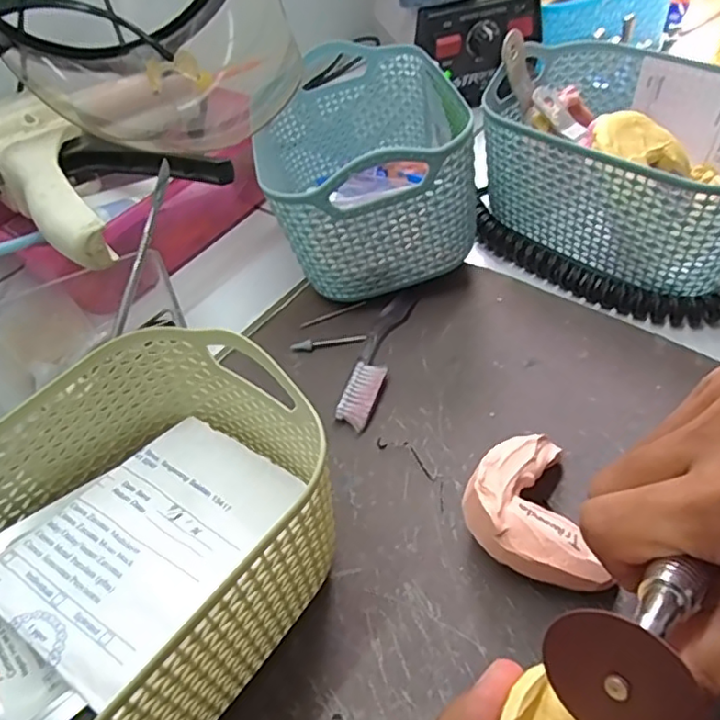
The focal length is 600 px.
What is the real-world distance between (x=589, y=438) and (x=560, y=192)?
0.459 ft

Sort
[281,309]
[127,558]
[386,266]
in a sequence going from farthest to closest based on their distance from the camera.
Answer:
[281,309]
[386,266]
[127,558]

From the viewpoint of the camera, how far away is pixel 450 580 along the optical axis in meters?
0.25

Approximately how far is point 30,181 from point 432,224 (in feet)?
0.72

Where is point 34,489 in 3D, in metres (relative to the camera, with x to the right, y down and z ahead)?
(-0.132, 0.052, 0.244)

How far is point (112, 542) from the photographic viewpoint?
0.740 ft

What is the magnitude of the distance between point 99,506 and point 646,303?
29.1cm

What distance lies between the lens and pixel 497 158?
14.25 inches

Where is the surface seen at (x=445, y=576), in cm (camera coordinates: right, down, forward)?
(3.6, 9.0, 25.1)

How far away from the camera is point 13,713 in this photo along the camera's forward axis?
19.7 cm

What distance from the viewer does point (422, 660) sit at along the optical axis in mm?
230

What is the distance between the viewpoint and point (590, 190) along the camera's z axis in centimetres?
32.0

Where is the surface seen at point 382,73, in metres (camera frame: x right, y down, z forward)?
(0.015, -0.197, 0.414)

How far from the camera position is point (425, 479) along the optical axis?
0.919 feet

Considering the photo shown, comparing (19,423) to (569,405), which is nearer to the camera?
(19,423)

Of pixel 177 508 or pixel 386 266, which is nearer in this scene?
pixel 177 508

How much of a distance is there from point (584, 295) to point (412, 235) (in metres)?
0.11

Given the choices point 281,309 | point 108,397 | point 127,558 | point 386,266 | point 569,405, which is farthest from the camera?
point 281,309

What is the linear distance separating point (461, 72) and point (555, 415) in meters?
0.32

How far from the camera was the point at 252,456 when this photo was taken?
0.860ft

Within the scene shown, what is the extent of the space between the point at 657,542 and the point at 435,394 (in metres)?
0.16

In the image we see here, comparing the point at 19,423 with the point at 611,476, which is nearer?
the point at 611,476

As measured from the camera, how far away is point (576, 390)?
0.31 metres
